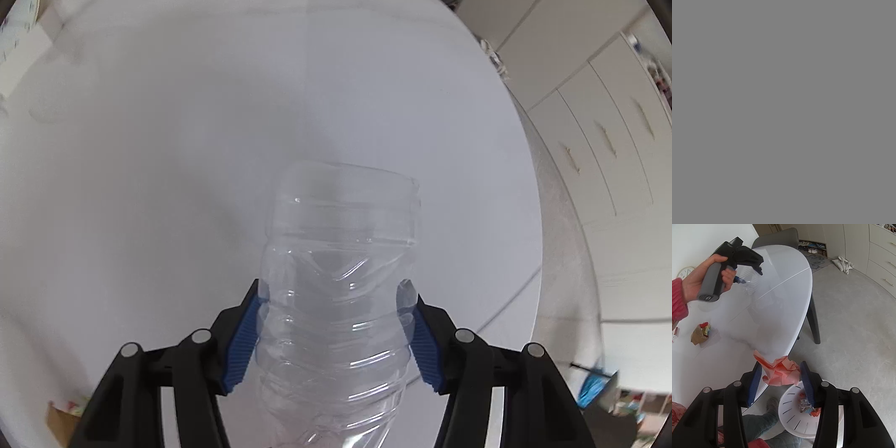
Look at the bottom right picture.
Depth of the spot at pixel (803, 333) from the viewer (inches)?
40.6 in.
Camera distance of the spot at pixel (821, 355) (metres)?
0.888 m from the camera.
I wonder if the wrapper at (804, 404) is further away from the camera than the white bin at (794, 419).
Yes.
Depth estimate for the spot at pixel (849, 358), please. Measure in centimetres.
Roughly 79.4 cm from the viewpoint.
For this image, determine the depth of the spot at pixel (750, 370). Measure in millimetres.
It's roughly 218 mm from the lens.
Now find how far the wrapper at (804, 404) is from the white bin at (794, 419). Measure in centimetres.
~11.7 cm
